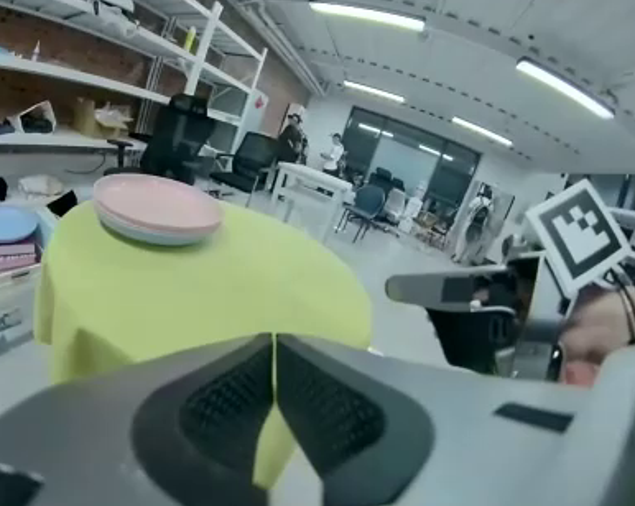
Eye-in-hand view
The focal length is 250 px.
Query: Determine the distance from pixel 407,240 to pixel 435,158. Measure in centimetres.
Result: Close to 188.2 centimetres.
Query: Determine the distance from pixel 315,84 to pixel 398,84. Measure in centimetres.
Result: Close to 174.0 centimetres.
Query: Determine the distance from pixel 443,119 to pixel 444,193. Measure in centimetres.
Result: Close to 159.1 centimetres.
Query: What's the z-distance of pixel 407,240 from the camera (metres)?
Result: The depth is 4.972 metres.
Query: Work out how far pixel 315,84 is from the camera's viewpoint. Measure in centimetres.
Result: The depth is 454.7 centimetres.
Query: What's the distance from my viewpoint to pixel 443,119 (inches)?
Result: It's roughly 184.1 inches from the lens.
